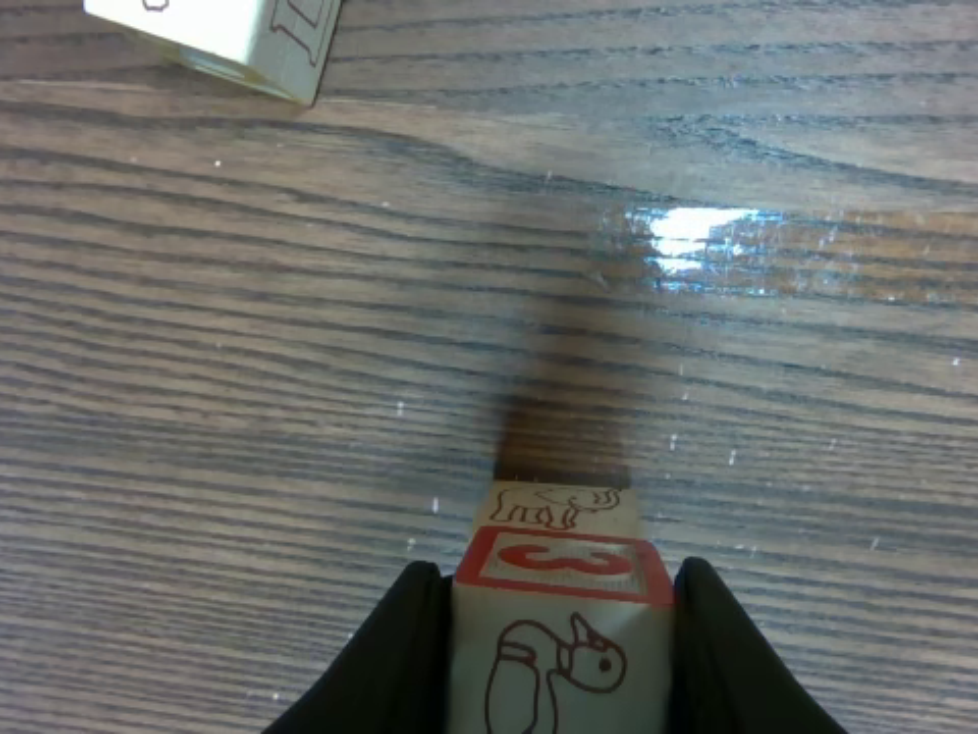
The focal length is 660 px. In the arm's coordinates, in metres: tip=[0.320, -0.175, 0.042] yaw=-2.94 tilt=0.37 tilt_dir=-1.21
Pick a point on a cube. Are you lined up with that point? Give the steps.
Cube: pixel (563, 594)
Where the gripper would land: (533, 602)
Error right in the image ≈ 0.005 m
Error up in the image ≈ 0.007 m
Image right, in the arm's axes = (cos(yaw), sin(yaw)) = (cos(-2.94), sin(-2.94)) = (-0.980, -0.200)
Image up, in the arm's axes = (-sin(yaw), cos(yaw)) = (0.200, -0.980)
Move = error right · image right + error up · image up = 0.005 · (-0.980, -0.200) + 0.007 · (0.200, -0.980) = (-0.003, -0.008) m
New position = tip + move = (0.320, -0.175) + (-0.003, -0.008) = (0.317, -0.183) m
Distance to move = √((-0.003)² + (-0.008)²) = 0.009 m
Lined up (within 0.02 m)? 0.009 < 0.02, so yes
